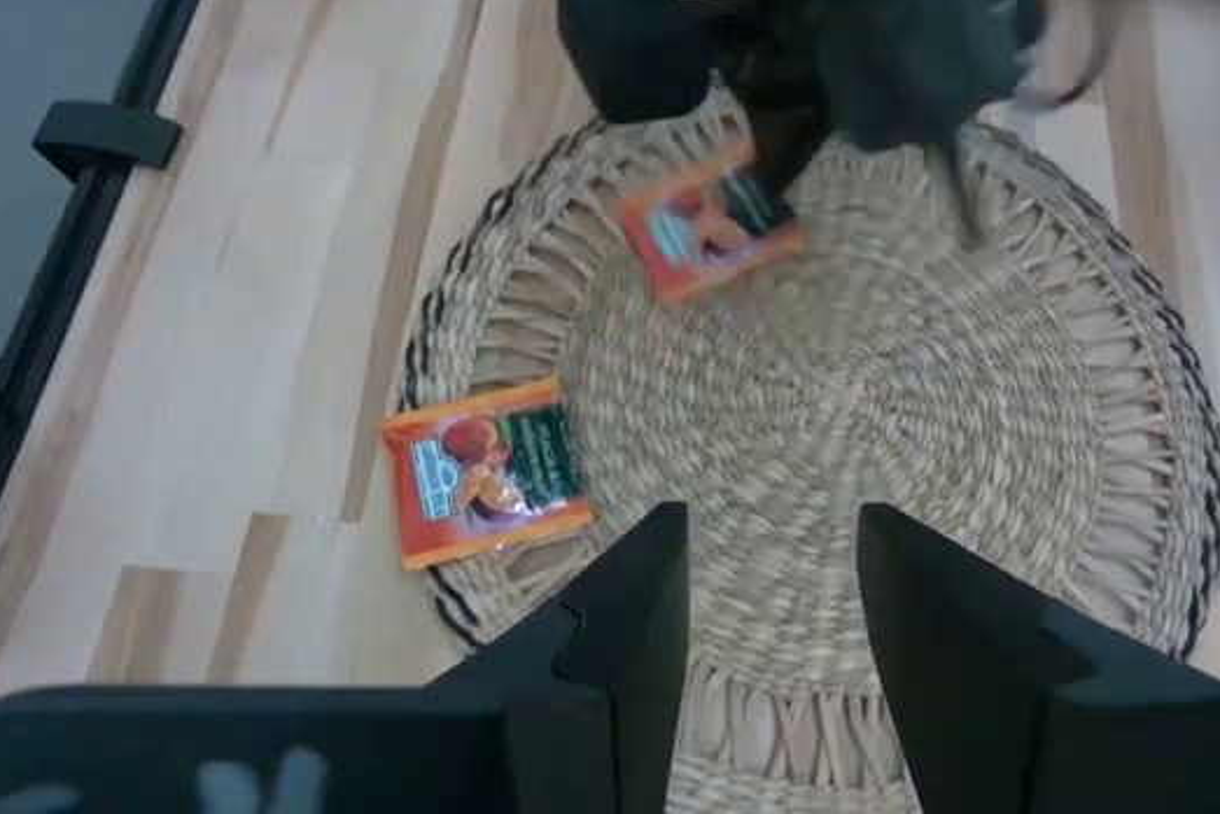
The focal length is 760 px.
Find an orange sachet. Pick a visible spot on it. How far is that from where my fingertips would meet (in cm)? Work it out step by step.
Where the fingertips would meet: pixel (776, 527), depth ≈ 10.9 cm
Orange sachet: pixel (491, 490), depth ≈ 30.9 cm
Ahead = object depth - fingertip depth = 30.9 - 10.9 = 20.0 cm
Right of the fingertips ≈ -9.7 cm
Down from the fingertips ≈ 1.9 cm
Distance = √(ahead² + right² + down²) = √(20.0² + (-9.7)² + 1.9²) = 22.3 cm
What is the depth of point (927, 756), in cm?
8.2
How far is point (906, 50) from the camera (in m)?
0.22
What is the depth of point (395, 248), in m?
0.35
